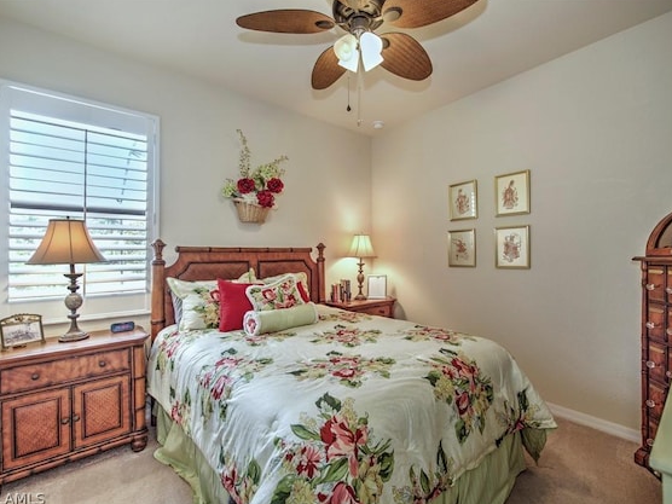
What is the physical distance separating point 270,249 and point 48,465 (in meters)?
2.06

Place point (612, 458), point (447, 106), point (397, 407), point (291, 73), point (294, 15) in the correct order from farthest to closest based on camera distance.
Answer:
1. point (447, 106)
2. point (291, 73)
3. point (612, 458)
4. point (294, 15)
5. point (397, 407)

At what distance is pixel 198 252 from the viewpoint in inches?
113

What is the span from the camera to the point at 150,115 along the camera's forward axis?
2.70 m

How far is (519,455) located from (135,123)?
3370 mm

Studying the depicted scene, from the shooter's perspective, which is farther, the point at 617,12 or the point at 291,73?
the point at 291,73

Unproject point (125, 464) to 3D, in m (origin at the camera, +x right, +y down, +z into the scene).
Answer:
(-1.25, 1.26, 2.06)

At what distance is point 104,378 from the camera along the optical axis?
2.11 m

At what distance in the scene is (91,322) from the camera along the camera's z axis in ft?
7.97

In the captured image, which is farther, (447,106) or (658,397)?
(447,106)

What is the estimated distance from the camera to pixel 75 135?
7.88 ft

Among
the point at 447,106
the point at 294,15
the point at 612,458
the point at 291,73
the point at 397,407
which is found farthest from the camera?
the point at 447,106

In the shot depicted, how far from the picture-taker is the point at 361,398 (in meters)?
1.24

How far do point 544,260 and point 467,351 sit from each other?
4.61 feet

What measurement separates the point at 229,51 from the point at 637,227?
3.09 meters

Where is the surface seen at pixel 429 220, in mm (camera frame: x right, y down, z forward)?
(981, -327, 3525)

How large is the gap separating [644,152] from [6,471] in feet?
13.6

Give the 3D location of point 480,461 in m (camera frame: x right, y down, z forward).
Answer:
(0.65, 0.94, 1.52)

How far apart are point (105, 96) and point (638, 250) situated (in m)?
3.85

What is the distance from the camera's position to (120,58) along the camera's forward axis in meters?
2.59

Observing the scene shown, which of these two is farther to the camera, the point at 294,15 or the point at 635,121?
the point at 635,121

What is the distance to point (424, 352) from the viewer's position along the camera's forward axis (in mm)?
1710

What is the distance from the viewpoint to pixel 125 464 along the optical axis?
2.06 m
